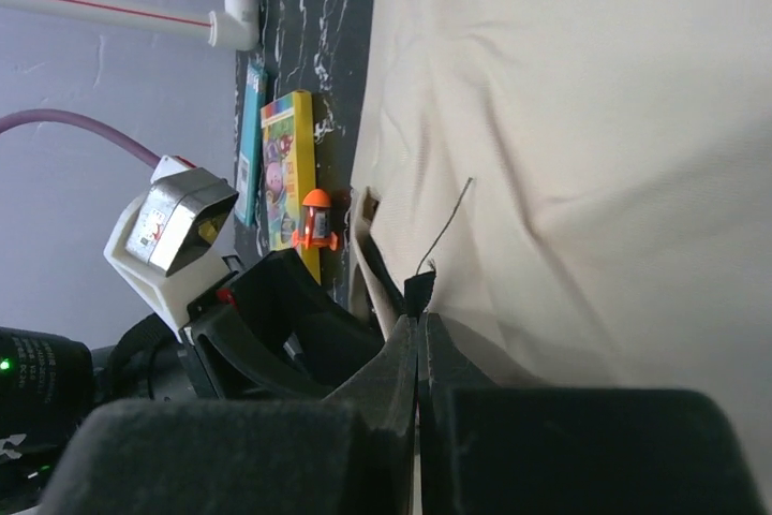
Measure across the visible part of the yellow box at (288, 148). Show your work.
True size: about 12.2 cm
Edges: (286, 96), (292, 233)
Apparent size = sqrt((292 - 286)^2 + (233 - 96)^2) = 137 px
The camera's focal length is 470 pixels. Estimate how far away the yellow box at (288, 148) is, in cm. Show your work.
Distance from the camera = focal length * true size / apparent size = 470 * 12.2 / 137 = 41.9 cm
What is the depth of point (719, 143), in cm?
13.9
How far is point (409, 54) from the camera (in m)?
0.278
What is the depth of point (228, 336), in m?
0.202
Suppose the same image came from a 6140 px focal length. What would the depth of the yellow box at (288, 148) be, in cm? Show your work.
Distance from the camera = focal length * true size / apparent size = 6140 * 12.2 / 137 = 546.8 cm
